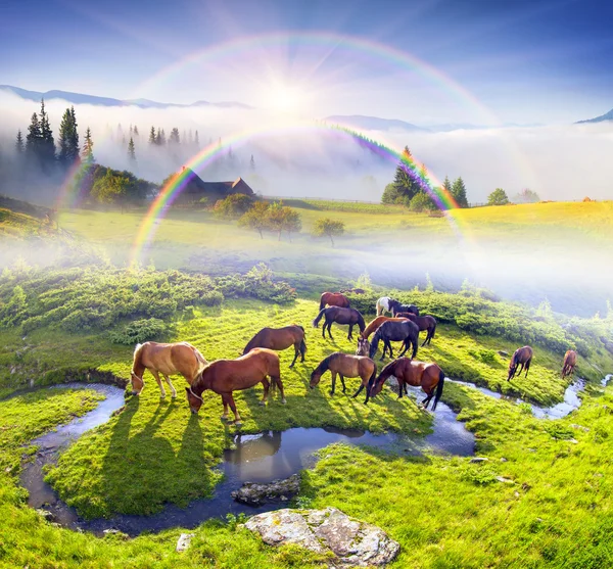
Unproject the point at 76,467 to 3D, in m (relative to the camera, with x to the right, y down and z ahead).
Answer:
(-6.11, 4.85, 9.98)

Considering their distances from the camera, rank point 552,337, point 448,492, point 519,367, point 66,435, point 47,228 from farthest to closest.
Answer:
point 47,228
point 552,337
point 519,367
point 66,435
point 448,492

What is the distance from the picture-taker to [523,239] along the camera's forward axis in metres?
67.0

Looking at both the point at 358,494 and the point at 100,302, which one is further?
the point at 100,302

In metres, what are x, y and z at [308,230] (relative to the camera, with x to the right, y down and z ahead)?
(0.32, -11.42, 79.44)

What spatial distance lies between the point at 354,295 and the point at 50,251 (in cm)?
3131

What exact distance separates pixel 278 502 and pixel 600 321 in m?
28.8

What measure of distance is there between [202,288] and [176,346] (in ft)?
46.3

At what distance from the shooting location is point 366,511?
8.51 m

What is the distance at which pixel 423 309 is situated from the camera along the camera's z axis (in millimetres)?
25719

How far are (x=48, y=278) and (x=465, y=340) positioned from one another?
95.0ft

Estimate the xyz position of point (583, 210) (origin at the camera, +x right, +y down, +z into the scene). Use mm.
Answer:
(53747, -14253, 73000)

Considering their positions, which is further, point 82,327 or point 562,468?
point 82,327

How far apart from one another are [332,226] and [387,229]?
14.3 meters

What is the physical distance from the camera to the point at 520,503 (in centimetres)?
838

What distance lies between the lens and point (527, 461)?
10469 millimetres

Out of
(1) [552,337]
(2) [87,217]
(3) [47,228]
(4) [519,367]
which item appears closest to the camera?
(4) [519,367]

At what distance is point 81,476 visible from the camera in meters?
9.66

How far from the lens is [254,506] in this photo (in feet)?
29.9

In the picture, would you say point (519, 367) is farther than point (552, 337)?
No

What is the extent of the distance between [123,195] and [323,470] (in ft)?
271

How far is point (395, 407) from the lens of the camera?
1398cm

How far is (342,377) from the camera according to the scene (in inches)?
576
